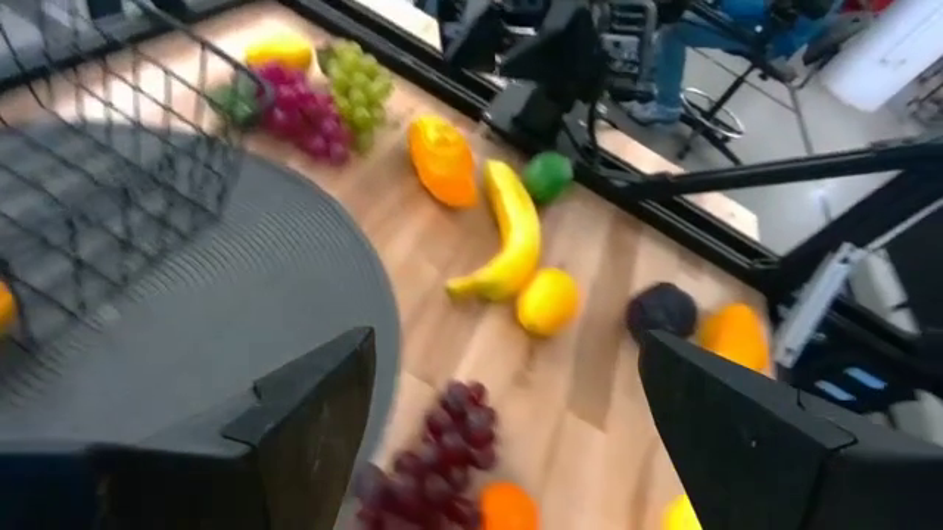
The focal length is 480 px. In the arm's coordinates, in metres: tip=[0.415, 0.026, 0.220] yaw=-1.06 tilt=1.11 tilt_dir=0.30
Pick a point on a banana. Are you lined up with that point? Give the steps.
Banana: at (492, 284)
Spot straight below the gripper: below the picture
Gap right in the picture ≈ 0.088 m
Gap up in the picture ≈ 0.200 m
Picture right, in the arm's axes = (cos(yaw), sin(yaw)) = (cos(-1.06), sin(-1.06)) = (0.489, -0.872)
Picture up, in the arm's axes = (-sin(yaw), cos(yaw)) = (0.872, 0.489)
Move = gap right * picture right + gap up * picture up = 0.088 * (0.489, -0.872) + 0.200 * (0.872, 0.489) = (0.217, 0.021) m
Target = tip + move = (0.415, 0.026) + (0.217, 0.021) = (0.632, 0.047) m
Distance to move = sqrt(0.217^2 + 0.021^2) = 0.218 m
Lined up (within 0.02 m)? 0.218 >= 0.02, so no
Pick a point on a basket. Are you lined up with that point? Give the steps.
Basket: at (112, 196)
Spot straight below the gripper: below the picture
Gap right in the picture ≈ -0.205 m
Gap up in the picture ≈ 0.210 m
Picture right, in the arm's axes = (cos(yaw), sin(yaw)) = (cos(-1.06), sin(-1.06)) = (0.489, -0.872)
Picture up, in the arm's axes = (-sin(yaw), cos(yaw)) = (0.872, 0.489)
Move = gap right * picture right + gap up * picture up = -0.205 * (0.489, -0.872) + 0.210 * (0.872, 0.489) = (0.083, 0.281) m
Target = tip + move = (0.415, 0.026) + (0.083, 0.281) = (0.498, 0.307) m
Distance to move = sqrt(0.083^2 + 0.281^2) = 0.293 m
Lined up (within 0.02 m)? 0.293 >= 0.02, so no
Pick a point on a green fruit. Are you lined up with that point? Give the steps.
Green fruit: at (548, 171)
Spot straight below the gripper: below the picture
Gap right in the picture ≈ 0.148 m
Gap up in the picture ≈ 0.356 m
Picture right, in the arm's axes = (cos(yaw), sin(yaw)) = (cos(-1.06), sin(-1.06)) = (0.489, -0.872)
Picture up, in the arm's axes = (-sin(yaw), cos(yaw)) = (0.872, 0.489)
Move = gap right * picture right + gap up * picture up = 0.148 * (0.489, -0.872) + 0.356 * (0.872, 0.489) = (0.383, 0.045) m
Target = tip + move = (0.415, 0.026) + (0.383, 0.045) = (0.798, 0.071) m
Distance to move = sqrt(0.383^2 + 0.045^2) = 0.386 m
Lined up (within 0.02 m)? 0.386 >= 0.02, so no
